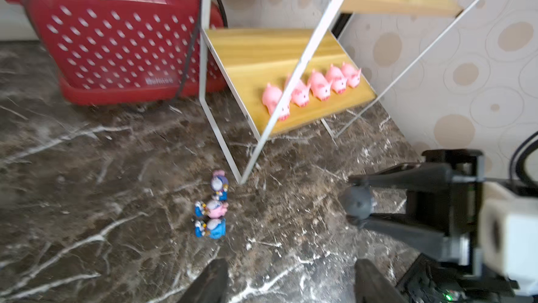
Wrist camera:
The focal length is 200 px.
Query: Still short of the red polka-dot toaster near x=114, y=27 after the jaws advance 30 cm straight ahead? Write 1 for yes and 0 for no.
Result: 0
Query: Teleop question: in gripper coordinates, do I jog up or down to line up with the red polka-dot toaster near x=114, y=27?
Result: Move the gripper up.
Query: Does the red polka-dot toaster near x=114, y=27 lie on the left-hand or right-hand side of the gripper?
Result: Left, that's it.
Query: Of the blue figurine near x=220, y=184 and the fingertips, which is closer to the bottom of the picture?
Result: The fingertips are nearer the bottom of the picture than the blue figurine near x=220, y=184.
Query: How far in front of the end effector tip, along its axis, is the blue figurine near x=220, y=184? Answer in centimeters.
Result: Roughly 23.8 cm ahead of the tips.
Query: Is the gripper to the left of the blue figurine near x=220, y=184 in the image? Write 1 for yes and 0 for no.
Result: 0
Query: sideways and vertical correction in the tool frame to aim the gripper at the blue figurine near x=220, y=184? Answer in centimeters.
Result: It's 12.4 cm left and 12.3 cm down in the gripper's frame.
